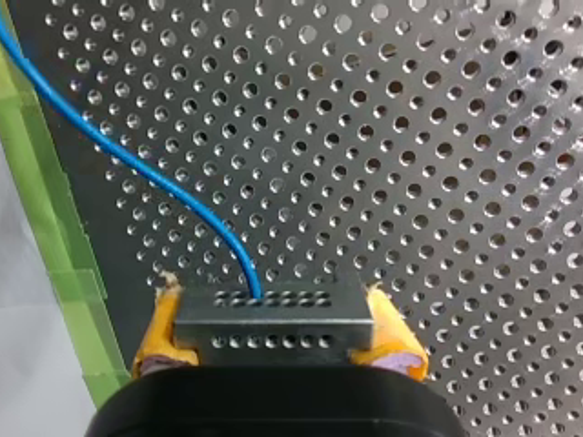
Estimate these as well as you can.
**Question:** I want to know how far the spot at pixel (405, 408) is from the camera.
A: 16 cm
B: 8 cm
C: 30 cm
**Answer:** B

**Question:** What's the 3D distance the spot at pixel (567, 133) to the grey connector block near (276, 319)?
A: 25 cm
B: 41 cm
**Answer:** A

**Question:** how far away is the grey connector block near (276, 319) from the camera in this shot
A: 11 cm
B: 6 cm
**Answer:** A

**Question:** So how far away from us is the spot at pixel (438, 257) in this picture?
A: 84 cm
B: 22 cm
C: 34 cm
D: 53 cm
**Answer:** C

**Question:** How distant is the spot at pixel (197, 243) from the spot at pixel (430, 270)?
A: 15 cm
B: 34 cm
**Answer:** A

**Question:** please estimate depth for the spot at pixel (197, 243)
A: 151 cm
B: 305 cm
C: 37 cm
D: 75 cm
**Answer:** C

